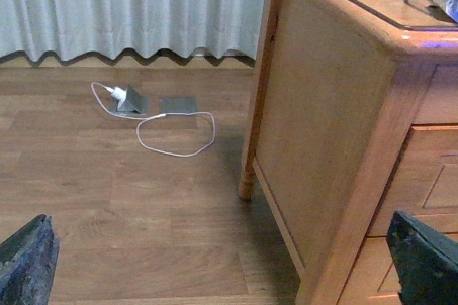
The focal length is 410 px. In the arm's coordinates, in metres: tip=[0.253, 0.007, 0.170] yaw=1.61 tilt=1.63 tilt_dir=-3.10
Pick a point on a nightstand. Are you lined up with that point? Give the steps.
Nightstand: pixel (330, 134)
Where the gripper would land if lowered straight down: below the image
Gap right in the image ≈ 0.177 m
Gap up in the image ≈ 0.357 m
Image right, in the arm's axes = (cos(yaw), sin(yaw)) = (cos(1.61), sin(1.61)) = (-0.039, 0.999)
Image up, in the arm's axes = (-sin(yaw), cos(yaw)) = (-0.999, -0.039)
Move = gap right × image right + gap up × image up = 0.177 × (-0.039, 0.999) + 0.357 × (-0.999, -0.039) = (-0.364, 0.163) m
New position = tip + move = (0.253, 0.007) + (-0.364, 0.163) = (-0.111, 0.170) m
Length of the move = √((-0.364)² + 0.163²) = 0.399 m
Lined up (within 0.02 m)? 0.399 ≥ 0.02, so no
